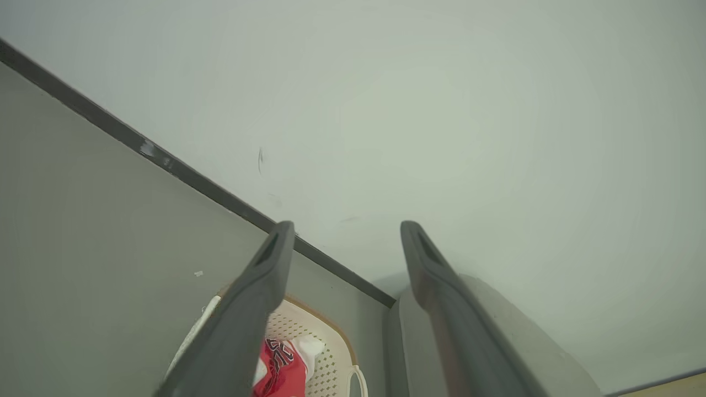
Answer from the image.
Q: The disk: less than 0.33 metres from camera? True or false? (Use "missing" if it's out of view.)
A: missing
Q: Does this frame include the basket? True or false?
A: true
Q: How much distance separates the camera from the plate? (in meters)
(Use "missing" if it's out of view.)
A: missing
